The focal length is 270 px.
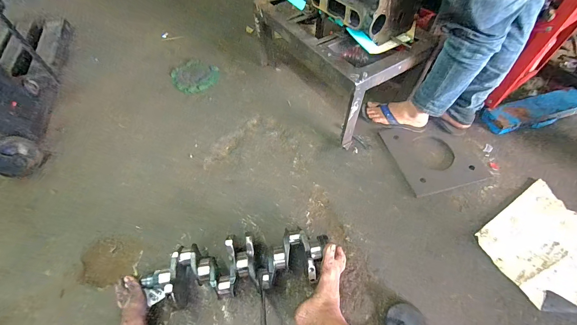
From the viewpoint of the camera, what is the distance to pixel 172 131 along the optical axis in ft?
3.724

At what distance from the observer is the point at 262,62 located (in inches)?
53.27

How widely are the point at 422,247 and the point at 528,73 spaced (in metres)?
0.949

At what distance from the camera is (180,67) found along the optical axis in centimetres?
134.2

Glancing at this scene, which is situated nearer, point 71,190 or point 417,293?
point 417,293

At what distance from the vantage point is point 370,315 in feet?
2.469

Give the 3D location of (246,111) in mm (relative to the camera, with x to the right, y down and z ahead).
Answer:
(-187, -223, 1196)

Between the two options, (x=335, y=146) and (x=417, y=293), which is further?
(x=335, y=146)

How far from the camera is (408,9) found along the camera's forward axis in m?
0.887

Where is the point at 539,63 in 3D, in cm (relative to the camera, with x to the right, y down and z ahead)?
(107.4, -42.1, 115.7)

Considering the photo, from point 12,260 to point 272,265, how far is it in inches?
33.25

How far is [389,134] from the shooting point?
108.6 cm

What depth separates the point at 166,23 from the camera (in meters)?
1.647

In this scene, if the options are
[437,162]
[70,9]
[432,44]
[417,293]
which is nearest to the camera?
[417,293]

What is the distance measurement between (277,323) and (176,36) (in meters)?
1.513

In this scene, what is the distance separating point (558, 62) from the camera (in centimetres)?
123.8

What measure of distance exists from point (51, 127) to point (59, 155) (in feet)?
0.423

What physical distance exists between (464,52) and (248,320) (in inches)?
37.54

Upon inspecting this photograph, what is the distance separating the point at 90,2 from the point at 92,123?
1182mm

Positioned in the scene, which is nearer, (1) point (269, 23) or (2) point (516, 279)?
(2) point (516, 279)

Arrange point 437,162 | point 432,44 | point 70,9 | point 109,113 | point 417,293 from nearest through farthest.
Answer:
point 417,293
point 432,44
point 437,162
point 109,113
point 70,9

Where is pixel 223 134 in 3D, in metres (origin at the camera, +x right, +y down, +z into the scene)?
(-0.269, -0.115, 1.119)

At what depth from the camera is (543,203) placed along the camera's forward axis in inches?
37.39
